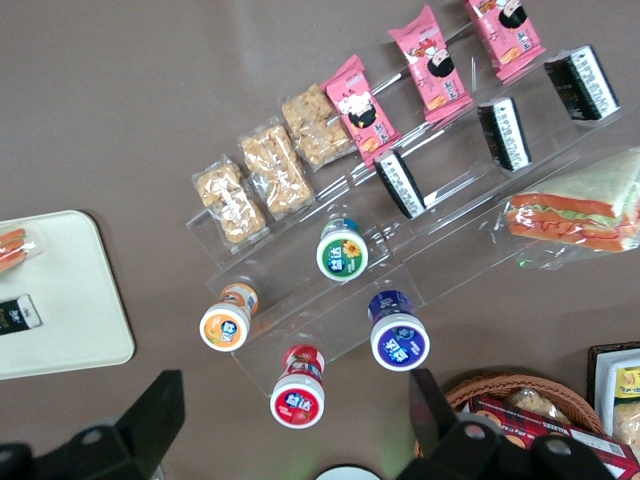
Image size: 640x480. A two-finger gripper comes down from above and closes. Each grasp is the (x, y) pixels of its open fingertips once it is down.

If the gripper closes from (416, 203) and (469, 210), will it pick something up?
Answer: No

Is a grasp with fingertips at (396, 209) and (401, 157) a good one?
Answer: No

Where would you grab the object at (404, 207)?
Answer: [[379, 195], [418, 171]]

